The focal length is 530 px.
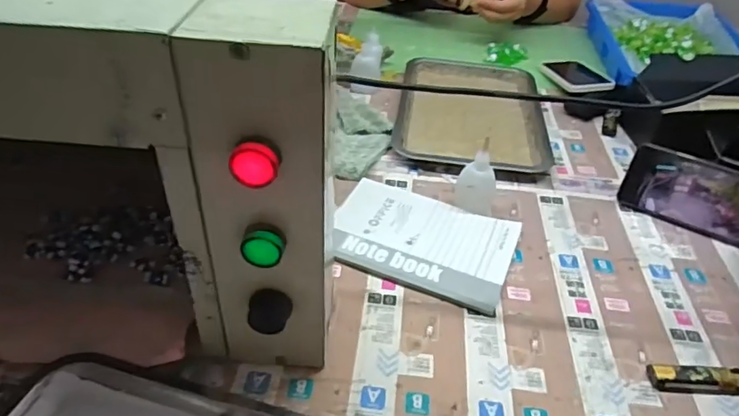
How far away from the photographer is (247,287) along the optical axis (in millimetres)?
391

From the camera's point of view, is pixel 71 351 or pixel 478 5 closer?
pixel 71 351

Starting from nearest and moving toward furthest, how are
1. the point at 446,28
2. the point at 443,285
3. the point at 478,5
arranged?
the point at 443,285
the point at 478,5
the point at 446,28

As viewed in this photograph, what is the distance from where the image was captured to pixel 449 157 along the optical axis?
0.70 meters

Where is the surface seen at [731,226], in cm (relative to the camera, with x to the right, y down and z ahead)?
(39.9, 2.1, 58.6)

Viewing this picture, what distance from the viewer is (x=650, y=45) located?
3.028 feet

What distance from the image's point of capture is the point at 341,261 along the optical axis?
0.54 meters

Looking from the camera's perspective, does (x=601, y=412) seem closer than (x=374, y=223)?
Yes

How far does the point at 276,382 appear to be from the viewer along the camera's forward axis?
0.43 m

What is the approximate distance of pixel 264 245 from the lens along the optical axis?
34.7cm

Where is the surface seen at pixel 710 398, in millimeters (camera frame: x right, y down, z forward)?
(287, 161, 447)

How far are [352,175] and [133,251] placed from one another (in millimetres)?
263

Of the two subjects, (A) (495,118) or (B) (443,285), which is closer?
(B) (443,285)

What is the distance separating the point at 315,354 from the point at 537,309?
22.3 centimetres

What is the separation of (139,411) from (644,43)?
947mm

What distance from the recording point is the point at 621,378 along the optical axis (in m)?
0.46

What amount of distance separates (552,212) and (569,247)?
5.9cm

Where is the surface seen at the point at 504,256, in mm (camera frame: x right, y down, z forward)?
(142, 51, 557)

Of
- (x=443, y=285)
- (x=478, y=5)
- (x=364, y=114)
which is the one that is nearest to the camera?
(x=443, y=285)

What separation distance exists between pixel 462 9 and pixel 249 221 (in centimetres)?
88.5

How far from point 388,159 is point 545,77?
0.37 metres

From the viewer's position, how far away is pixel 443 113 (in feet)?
2.64

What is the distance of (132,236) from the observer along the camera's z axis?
20.63 inches
